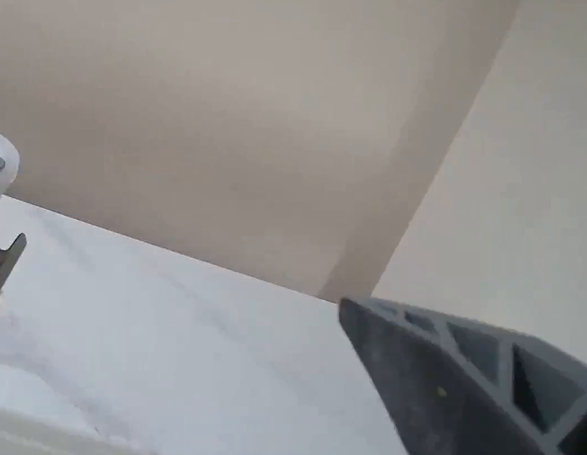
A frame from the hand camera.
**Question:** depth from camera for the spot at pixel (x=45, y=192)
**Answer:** ~1024 mm

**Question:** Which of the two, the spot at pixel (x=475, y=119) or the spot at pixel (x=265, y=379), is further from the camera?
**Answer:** the spot at pixel (x=475, y=119)

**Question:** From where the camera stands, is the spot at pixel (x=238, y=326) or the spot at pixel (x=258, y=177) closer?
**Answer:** the spot at pixel (x=238, y=326)

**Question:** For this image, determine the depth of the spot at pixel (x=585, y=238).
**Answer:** ~851 mm

